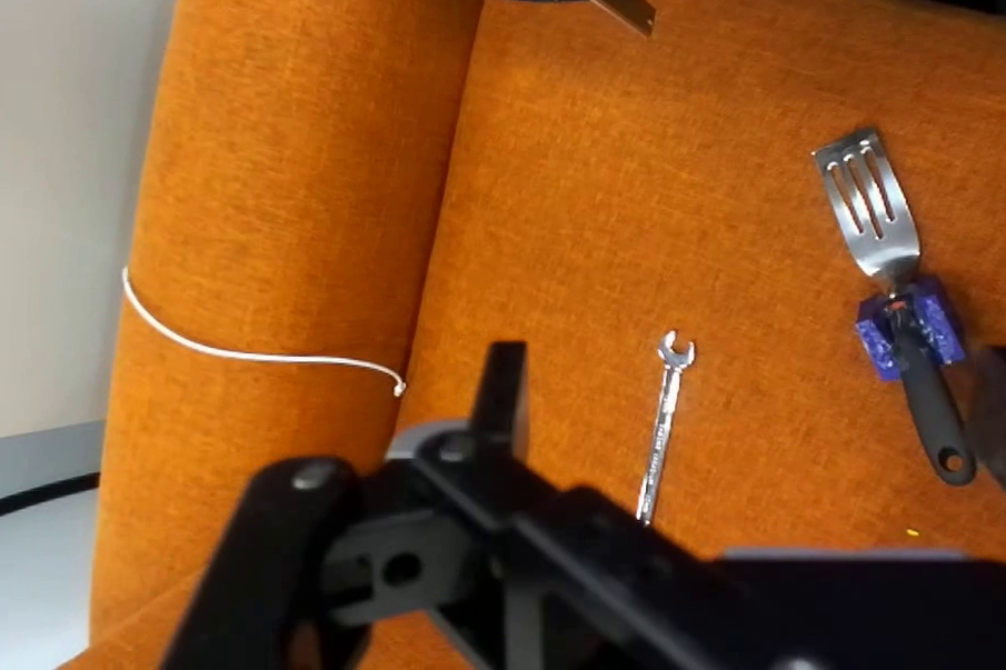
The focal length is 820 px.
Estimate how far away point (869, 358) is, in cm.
52.8
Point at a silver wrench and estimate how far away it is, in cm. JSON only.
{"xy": [677, 360], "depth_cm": 59.0}
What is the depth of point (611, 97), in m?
0.608
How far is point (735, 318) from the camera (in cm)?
56.8
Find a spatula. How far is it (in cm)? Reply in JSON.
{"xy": [865, 196], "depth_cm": 51.9}
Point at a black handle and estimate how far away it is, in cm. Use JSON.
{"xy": [929, 399], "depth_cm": 45.9}
